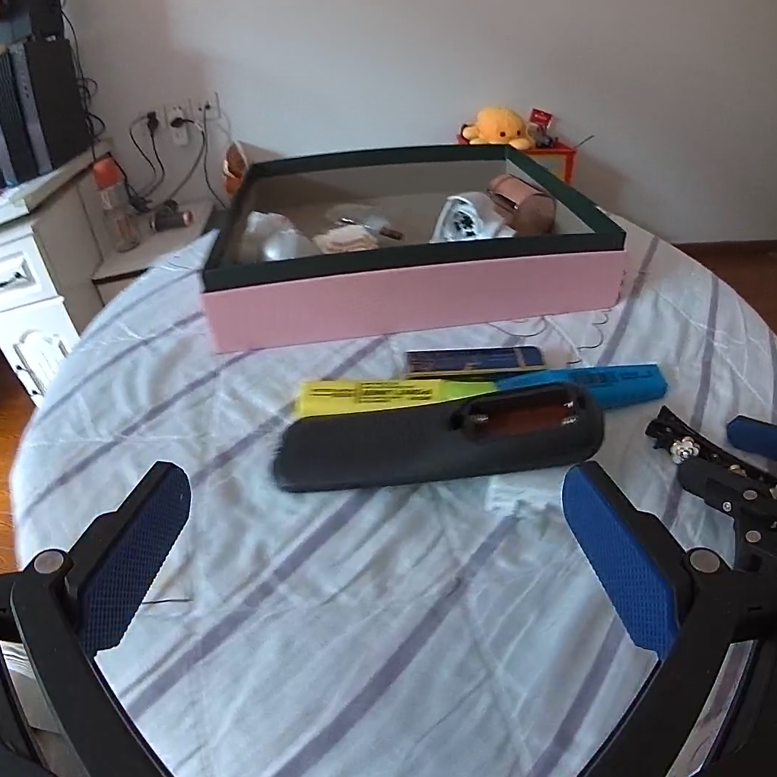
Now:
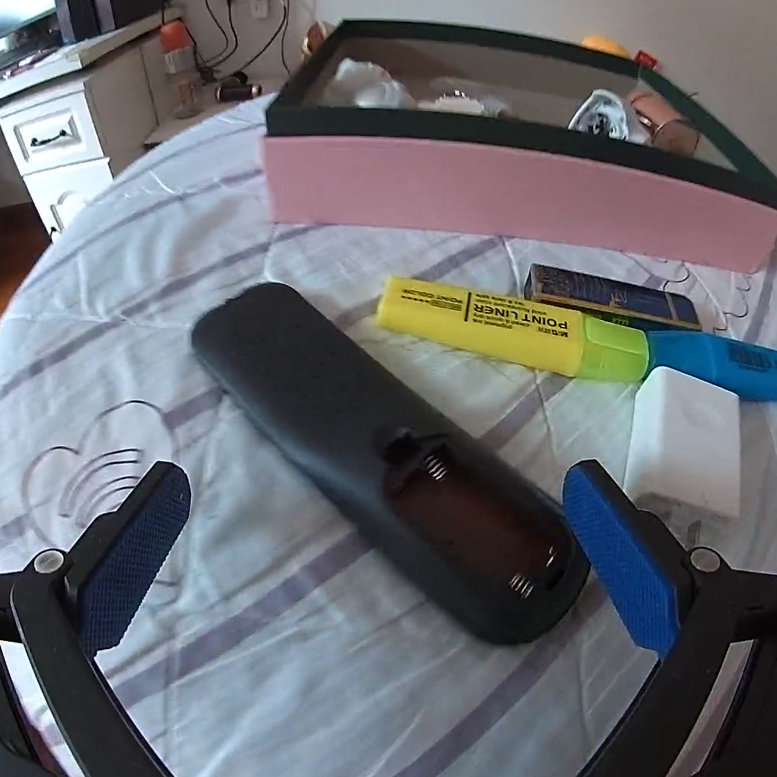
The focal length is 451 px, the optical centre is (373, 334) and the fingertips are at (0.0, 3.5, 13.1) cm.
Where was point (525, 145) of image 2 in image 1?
[396, 264]
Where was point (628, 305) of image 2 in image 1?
[481, 365]
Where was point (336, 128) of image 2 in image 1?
[252, 279]
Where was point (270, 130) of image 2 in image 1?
[205, 286]
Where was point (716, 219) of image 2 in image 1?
[567, 275]
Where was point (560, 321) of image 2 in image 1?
[425, 390]
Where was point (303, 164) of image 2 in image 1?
[233, 309]
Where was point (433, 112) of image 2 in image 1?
[323, 252]
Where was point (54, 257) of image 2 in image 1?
[55, 396]
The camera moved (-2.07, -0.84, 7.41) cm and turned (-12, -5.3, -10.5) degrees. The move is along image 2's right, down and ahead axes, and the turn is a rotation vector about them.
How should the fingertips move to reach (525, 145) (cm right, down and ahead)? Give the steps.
Match in image 1: (396, 264)
Lens distortion: too large to triangulate
Depth by eye ≈ 17.2 cm
Right of the camera ≈ 6.5 cm
Down from the camera ≈ -8.1 cm
From the fingertips = (right, down, depth) − fingertips = (6.5, -8.1, 17.2) − (0.0, 3.5, 13.1) = (6.5, -11.6, 4.1) cm
Would closing now pinch that exact spot? no
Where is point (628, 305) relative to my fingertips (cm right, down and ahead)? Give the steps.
Match in image 1: (481, 365)
Lens distortion: too large to triangulate
Depth by eye ≈ 16.0 cm
Right of the camera ≈ 10.2 cm
Down from the camera ≈ -1.2 cm
From the fingertips = (right, down, depth) − fingertips = (10.2, -1.2, 16.0) − (0.0, 3.5, 13.1) = (10.2, -4.7, 2.9) cm
Would closing now pinch that exact spot? no
